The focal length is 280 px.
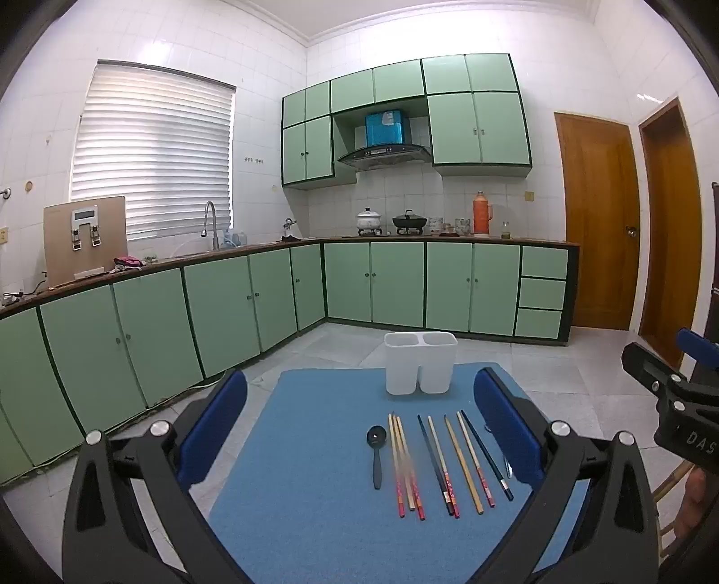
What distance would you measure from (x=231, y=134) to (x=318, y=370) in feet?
7.426

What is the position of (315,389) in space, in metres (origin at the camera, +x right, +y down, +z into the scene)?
(-0.105, 0.221, 0.608)

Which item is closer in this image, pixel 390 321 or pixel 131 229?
pixel 131 229

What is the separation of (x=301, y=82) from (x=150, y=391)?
3477mm

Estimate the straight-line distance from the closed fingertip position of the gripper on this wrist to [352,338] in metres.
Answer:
2.083

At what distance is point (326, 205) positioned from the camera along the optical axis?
9.598 feet

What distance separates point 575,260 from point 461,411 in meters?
1.723

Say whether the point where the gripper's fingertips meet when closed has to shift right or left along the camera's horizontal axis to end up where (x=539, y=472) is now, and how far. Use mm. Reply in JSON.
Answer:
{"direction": "right", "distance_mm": 53}

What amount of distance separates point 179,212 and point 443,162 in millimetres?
2017

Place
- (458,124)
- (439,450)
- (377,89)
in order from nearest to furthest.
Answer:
(439,450)
(458,124)
(377,89)

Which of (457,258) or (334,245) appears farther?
(334,245)

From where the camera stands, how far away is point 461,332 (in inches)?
80.15

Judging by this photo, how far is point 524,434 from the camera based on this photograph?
0.068m

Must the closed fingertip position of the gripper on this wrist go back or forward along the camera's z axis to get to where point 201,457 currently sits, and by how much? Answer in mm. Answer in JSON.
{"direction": "back", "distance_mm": 63}

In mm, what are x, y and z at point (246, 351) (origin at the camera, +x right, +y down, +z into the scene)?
(-763, 379, 1695)

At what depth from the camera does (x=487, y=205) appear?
1.807m

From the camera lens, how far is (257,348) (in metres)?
1.787

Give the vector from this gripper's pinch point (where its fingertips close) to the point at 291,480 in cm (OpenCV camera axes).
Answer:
(-10.6, 25.1, 21.2)

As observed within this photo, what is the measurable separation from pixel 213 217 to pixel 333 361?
1372 millimetres

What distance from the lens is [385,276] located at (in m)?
2.231

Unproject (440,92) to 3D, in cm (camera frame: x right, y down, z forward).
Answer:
(63.3, -161.2, 170.4)

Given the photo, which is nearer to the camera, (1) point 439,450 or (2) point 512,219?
(1) point 439,450

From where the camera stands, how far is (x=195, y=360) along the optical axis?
135.1cm

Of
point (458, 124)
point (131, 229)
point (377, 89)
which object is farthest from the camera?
point (377, 89)

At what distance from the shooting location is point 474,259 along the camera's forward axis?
6.125 feet

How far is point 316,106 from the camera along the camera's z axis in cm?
221.0

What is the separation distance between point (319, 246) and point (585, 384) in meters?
2.325
